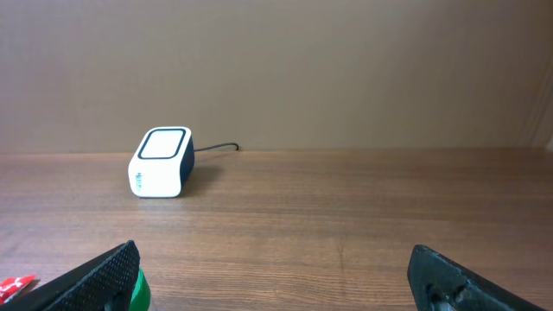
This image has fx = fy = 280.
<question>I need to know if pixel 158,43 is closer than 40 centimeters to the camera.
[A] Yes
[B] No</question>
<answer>B</answer>
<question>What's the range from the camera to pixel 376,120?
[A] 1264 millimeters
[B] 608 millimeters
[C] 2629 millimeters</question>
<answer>B</answer>
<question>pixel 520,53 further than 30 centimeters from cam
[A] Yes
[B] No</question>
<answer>A</answer>
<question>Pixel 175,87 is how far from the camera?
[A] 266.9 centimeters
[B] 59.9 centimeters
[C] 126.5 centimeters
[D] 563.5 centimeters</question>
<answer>B</answer>
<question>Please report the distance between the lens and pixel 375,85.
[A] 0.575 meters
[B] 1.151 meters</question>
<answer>A</answer>
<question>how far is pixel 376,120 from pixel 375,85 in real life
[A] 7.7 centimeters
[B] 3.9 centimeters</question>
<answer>A</answer>
